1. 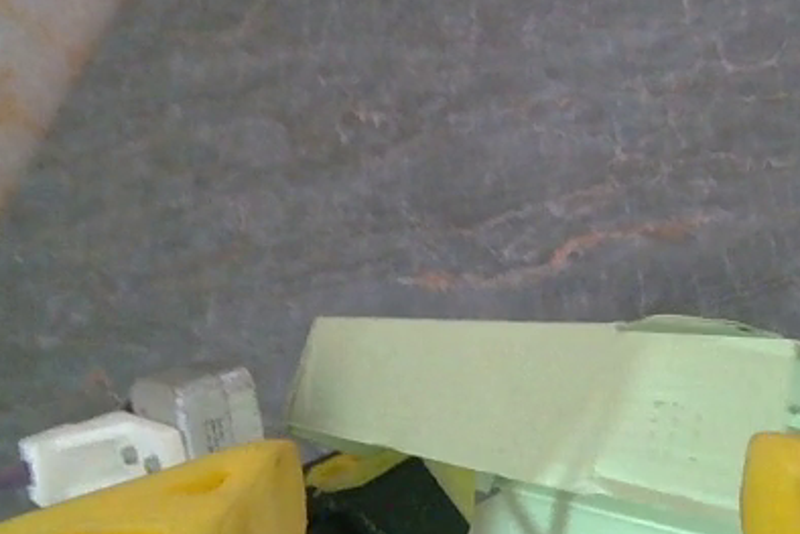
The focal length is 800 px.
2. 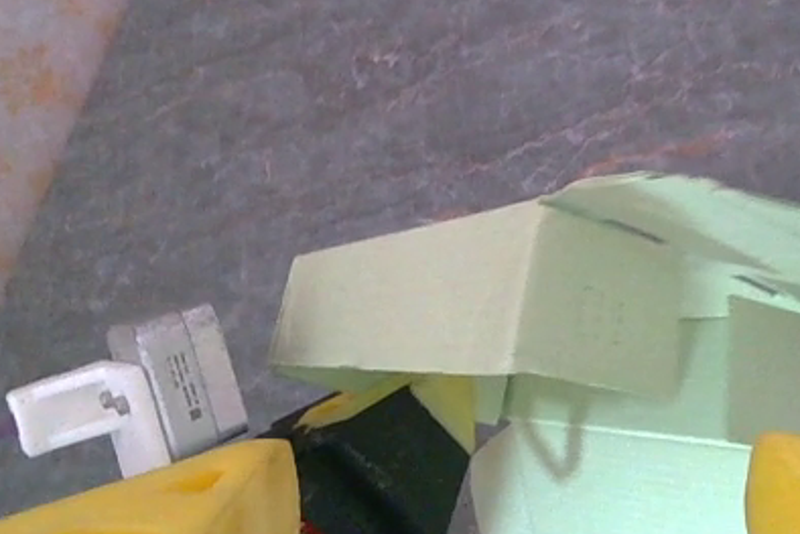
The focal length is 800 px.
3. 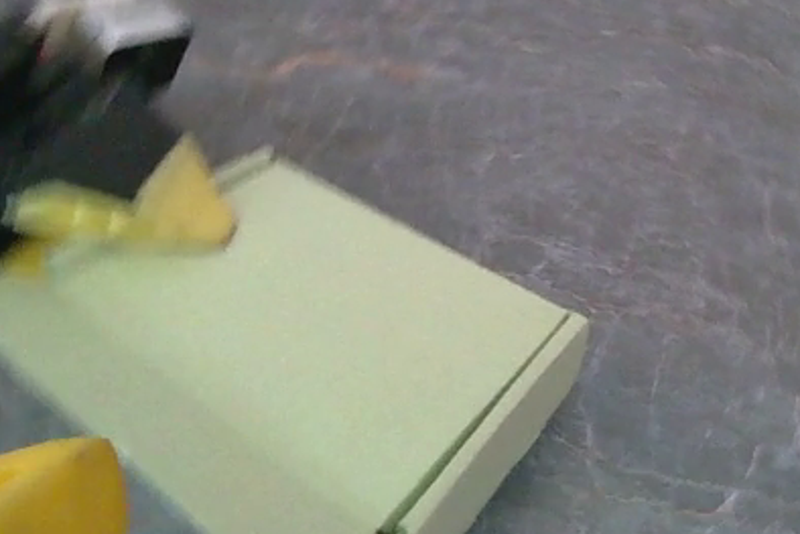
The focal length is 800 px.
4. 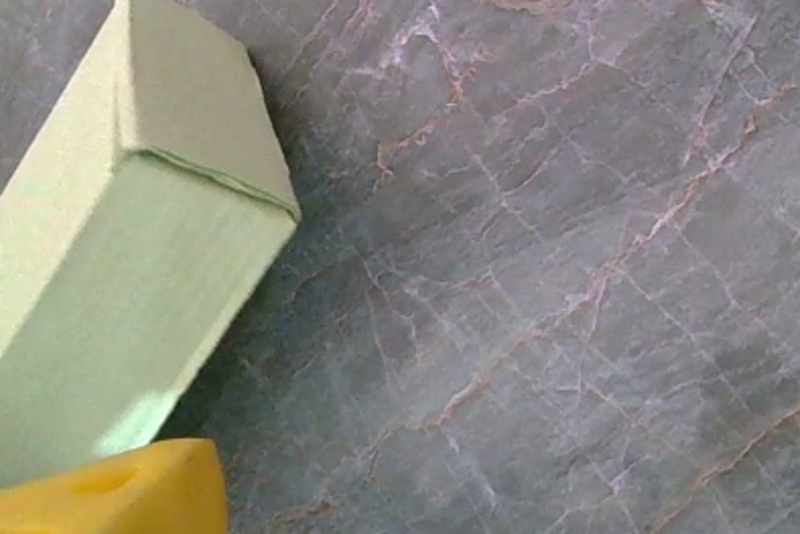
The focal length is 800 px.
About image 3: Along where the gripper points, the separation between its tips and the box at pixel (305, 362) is 125 mm.
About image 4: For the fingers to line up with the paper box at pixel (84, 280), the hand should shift 93 mm to the left.
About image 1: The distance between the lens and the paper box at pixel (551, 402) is 184 mm.
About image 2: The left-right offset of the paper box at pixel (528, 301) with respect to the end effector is 2 mm to the right.
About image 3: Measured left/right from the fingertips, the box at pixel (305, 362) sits 65 mm to the left.
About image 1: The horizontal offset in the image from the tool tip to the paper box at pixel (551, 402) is 8 mm to the right.
